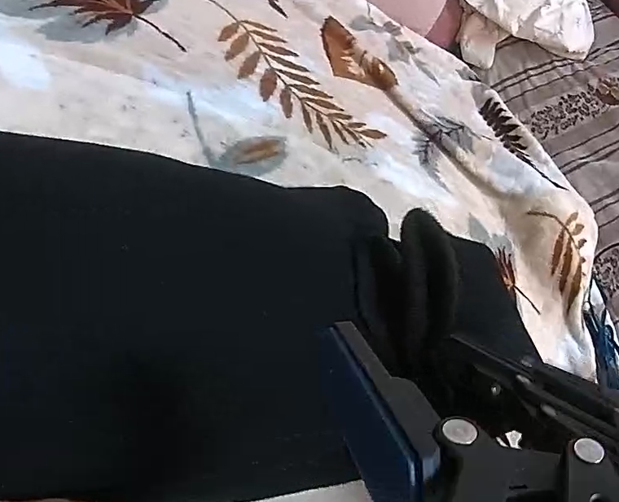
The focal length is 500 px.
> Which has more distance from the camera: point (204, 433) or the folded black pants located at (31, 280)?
point (204, 433)
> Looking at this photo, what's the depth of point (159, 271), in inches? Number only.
6.8
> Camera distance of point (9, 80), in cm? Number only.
20.3
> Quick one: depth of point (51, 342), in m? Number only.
0.133
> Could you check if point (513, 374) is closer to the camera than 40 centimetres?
yes
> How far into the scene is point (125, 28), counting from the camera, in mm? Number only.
293
